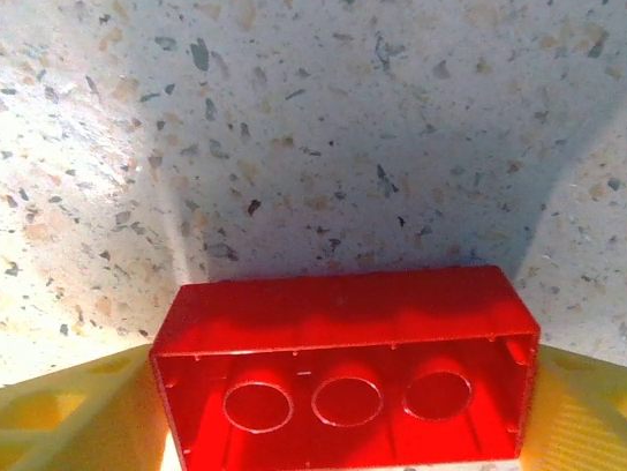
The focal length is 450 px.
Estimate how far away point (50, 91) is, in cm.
7.9
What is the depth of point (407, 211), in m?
0.090
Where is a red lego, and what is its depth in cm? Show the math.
Pixel: (379, 369)
Edges: (159, 383), (534, 360)
Span in pixels = sqrt((534 - 159)**2 + (383 - 360)**2) = 376 px
Physical span ~ 6.4 cm
Distance = focal length * physical span / span in pixels = 450 * 6.4 / 376 = 7.7 cm
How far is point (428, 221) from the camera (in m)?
0.091
